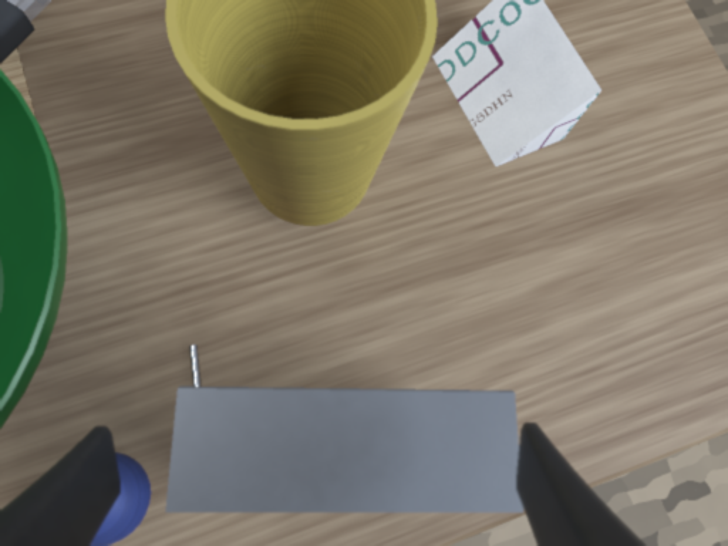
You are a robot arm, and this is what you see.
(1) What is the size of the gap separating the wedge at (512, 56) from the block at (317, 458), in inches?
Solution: 4.4
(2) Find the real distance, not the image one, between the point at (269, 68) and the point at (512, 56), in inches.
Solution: 4.3
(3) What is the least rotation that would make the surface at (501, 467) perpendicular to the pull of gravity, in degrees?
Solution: 0
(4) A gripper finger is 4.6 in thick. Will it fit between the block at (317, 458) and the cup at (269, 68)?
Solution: No.
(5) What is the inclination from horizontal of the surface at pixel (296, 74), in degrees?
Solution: 83
